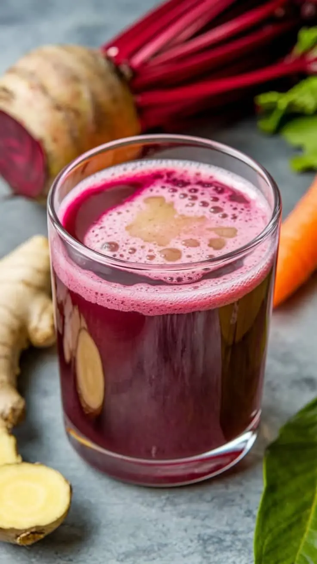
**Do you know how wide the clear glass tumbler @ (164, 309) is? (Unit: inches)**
Just about 2.7 in.

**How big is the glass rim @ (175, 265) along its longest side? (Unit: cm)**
I'd guess 7.2 cm.

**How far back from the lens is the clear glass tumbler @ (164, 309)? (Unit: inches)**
Approximately 15.2 in.

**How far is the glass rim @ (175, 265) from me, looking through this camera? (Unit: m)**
Its depth is about 0.373 m.

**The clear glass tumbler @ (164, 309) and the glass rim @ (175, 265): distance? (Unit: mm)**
The distance is about 18 mm.

